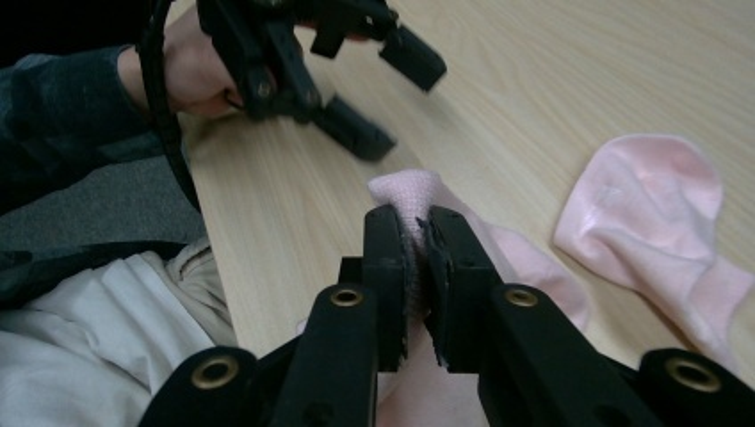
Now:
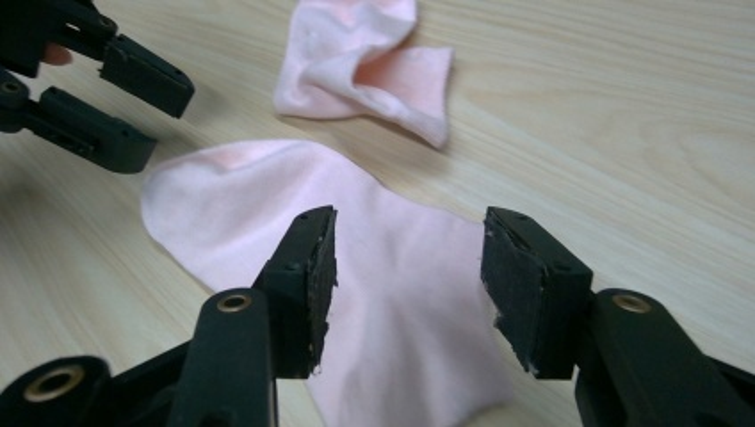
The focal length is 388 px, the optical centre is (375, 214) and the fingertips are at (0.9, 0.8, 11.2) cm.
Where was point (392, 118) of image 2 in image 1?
[685, 325]
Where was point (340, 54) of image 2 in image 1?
[652, 238]
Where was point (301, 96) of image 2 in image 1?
[590, 248]
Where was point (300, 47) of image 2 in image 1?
[592, 189]
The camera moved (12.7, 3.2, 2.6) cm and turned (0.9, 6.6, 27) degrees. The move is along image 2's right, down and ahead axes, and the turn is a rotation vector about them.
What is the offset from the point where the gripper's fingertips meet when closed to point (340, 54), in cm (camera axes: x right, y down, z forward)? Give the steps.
In image 1: (652, 238)
Lens distortion: small
Corrected for the turn = (652, 238) rotated by (-0.9, -6.6, -27) degrees = (574, 133)
Shift in x = 574 - 340 = 234 px
Pixels from centre = 574 - 375 = 199 px
Depth = (focal length * move right - pixels from centre * move ahead) / shift = (388 * 12.7 - 199 * 2.6) / 234 = (4927.6 - 517.4) / 234 = 4410.2 / 234 = 18.8 cm
Right of the camera = (x - centre x) * depth / focal length = (340 - 375) * 18.8 / 388 = -1.7 cm
Down from the camera = (y - centre y) * depth / focal length = (54 - 214) * 18.8 / 388 = -7.8 cm
Offset = (right, down, depth) - fingertips = (-1.7, -7.8, 18.8) - (0.9, 0.8, 11.2) = (-2.6, -8.6, 7.6) cm
Between the fingers? no
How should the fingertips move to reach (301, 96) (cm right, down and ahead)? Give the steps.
In image 1: (590, 248)
Lens distortion: small
Corrected for the turn = (590, 248) rotated by (-0.9, -6.6, -27) degrees = (530, 166)
Shift in x = 530 - 301 = 229 px
Pixels from centre = 530 - 375 = 155 px
Depth = (focal length * move right - pixels from centre * move ahead) / shift = (388 * 12.7 - 155 * 2.6) / 229 = (4927.6 - 403) / 229 = 4524.6 / 229 = 19.8 cm
Right of the camera = (x - centre x) * depth / focal length = (301 - 375) * 19.8 / 388 = -3.8 cm
Down from the camera = (y - centre y) * depth / focal length = (96 - 214) * 19.8 / 388 = -6.0 cm
Offset = (right, down, depth) - fingertips = (-3.8, -6.0, 19.8) - (0.9, 0.8, 11.2) = (-4.7, -6.8, 8.6) cm
Between the fingers? no
